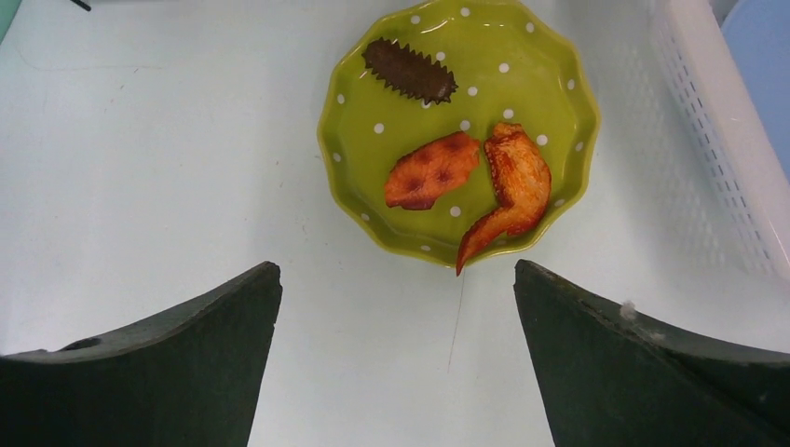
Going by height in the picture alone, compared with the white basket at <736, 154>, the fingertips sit lower.
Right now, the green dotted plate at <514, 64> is 21.1 centimetres from the gripper tips.
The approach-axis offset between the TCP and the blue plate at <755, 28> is 18.5 centimetres.
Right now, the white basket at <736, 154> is 16.6 centimetres from the gripper tips.
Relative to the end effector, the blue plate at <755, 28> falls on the right.
